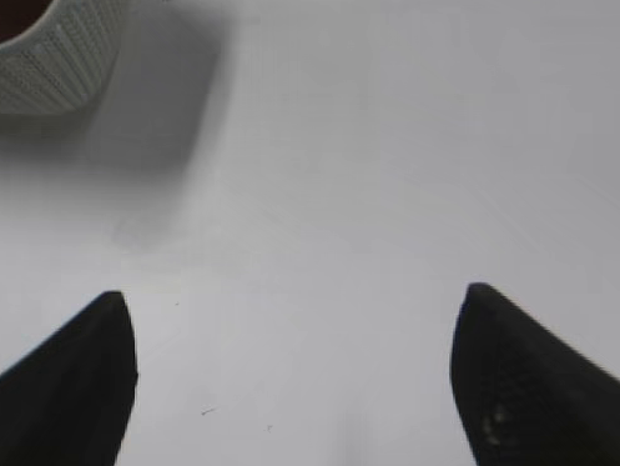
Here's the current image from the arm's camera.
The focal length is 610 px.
Question: What distance is point (127, 365) from the camera at?
Answer: 0.115 m

Question: the camera and point (130, 295) more than 0.2 m apart? Yes or no?
Answer: Yes

Question: What depth does the camera see point (535, 259) at?
Answer: 0.307 m

Question: How far does point (265, 324) lie from the point of view of this shot?
Answer: 0.303 m

Question: What distance separates point (297, 190) from the camera?
Answer: 0.321 m

